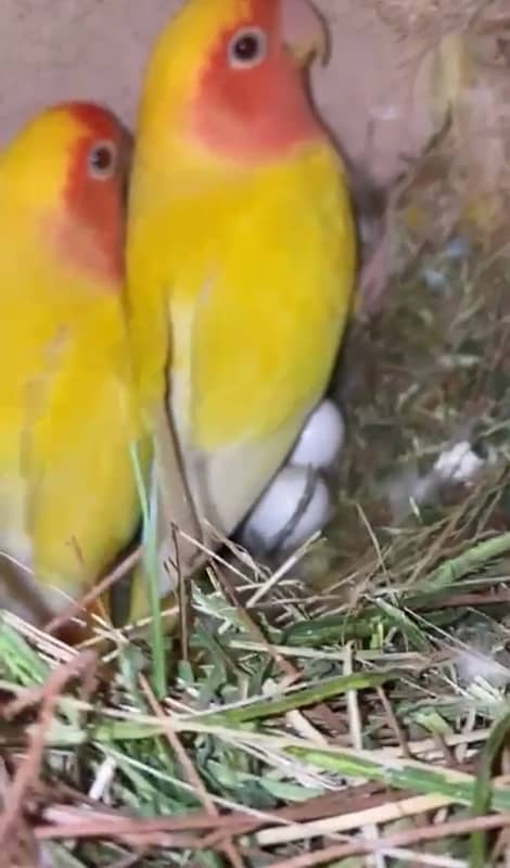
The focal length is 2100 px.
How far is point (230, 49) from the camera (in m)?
0.419
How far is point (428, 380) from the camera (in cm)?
45.6
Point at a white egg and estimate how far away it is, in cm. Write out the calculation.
Pixel: (288, 509)
Edges: (247, 547), (321, 479)
Size in pixels = sqrt((321 - 247)^2 + (547 - 479)^2) = 100 px
True size ≈ 2.1 cm
Distance = focal length * true size / size in pixels = 2100 * 2.1 / 100 = 44.1 cm
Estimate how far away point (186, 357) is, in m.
0.416
